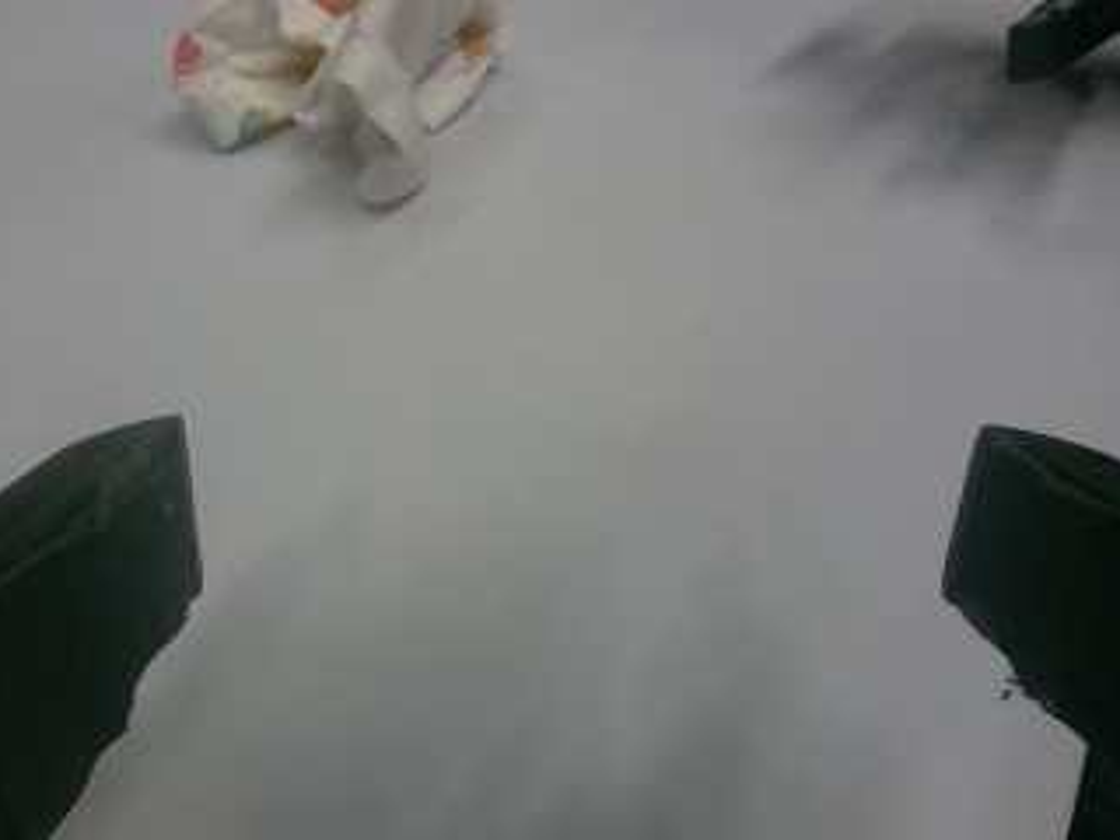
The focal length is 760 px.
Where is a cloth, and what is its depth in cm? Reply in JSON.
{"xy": [369, 68], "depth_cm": 22.3}
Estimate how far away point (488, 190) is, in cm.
26.6
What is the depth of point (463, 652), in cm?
15.5
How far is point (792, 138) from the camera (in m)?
0.30
